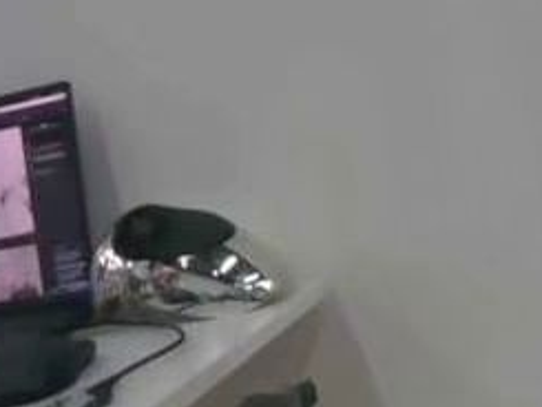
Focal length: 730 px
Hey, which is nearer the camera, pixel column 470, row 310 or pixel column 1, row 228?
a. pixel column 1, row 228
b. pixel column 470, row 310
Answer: b
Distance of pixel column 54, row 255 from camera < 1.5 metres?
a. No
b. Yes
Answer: b
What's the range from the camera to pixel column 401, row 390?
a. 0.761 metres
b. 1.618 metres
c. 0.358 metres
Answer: a
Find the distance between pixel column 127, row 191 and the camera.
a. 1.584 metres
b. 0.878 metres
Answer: b
